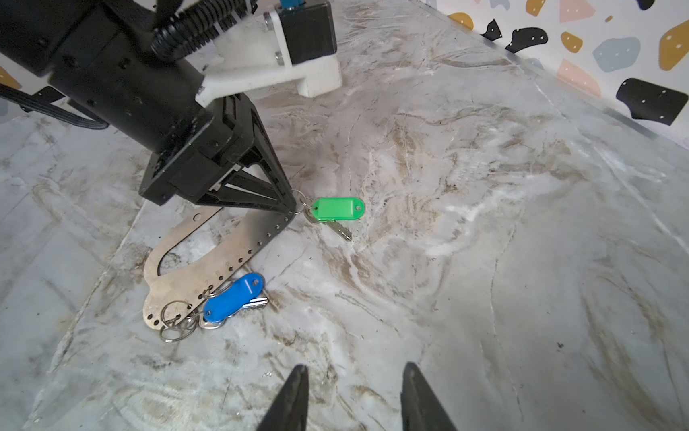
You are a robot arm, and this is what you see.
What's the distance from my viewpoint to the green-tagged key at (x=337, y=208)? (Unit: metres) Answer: 0.249
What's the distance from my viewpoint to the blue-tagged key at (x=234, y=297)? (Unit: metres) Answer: 0.219
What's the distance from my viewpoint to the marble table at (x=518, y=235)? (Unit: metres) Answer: 0.221
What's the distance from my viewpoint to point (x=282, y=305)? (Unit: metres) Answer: 0.216
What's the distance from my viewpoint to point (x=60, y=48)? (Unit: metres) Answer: 0.132
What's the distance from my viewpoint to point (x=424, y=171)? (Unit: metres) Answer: 0.266
